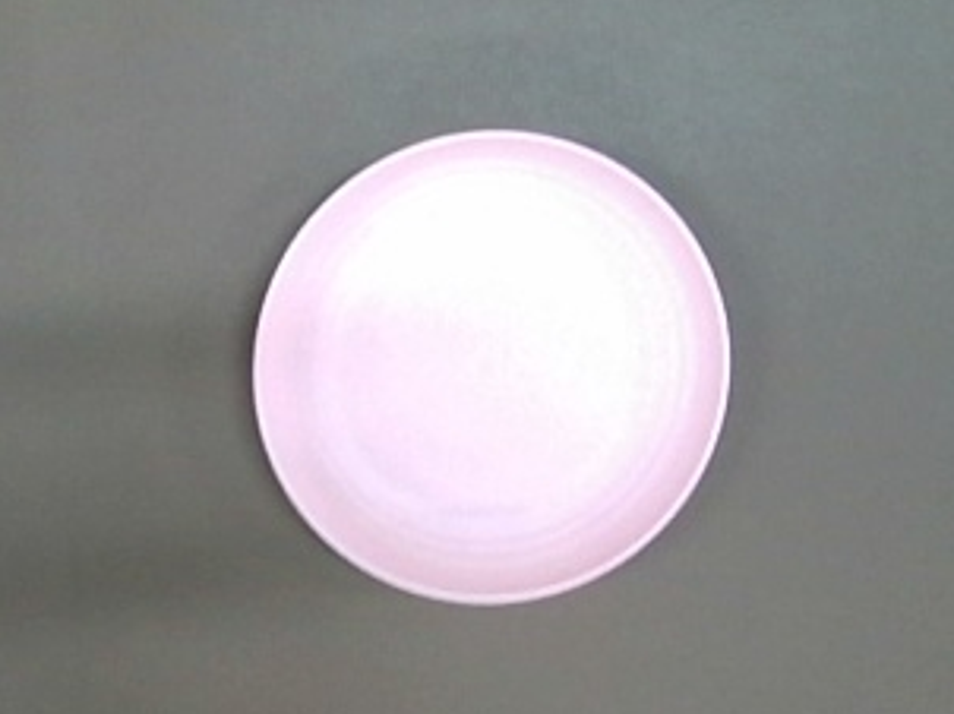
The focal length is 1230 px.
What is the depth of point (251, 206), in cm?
51.8
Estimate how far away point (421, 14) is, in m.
0.50
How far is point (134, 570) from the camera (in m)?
0.56
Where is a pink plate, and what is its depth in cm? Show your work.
Location: (491, 364)
Opposite edges: (254, 368), (731, 368)
Apparent size = 731 - 254 = 477 px
Physical size ≈ 20.0 cm
Depth = focal length * physical size / apparent size = 1230 * 20.0 / 477 = 51.6 cm
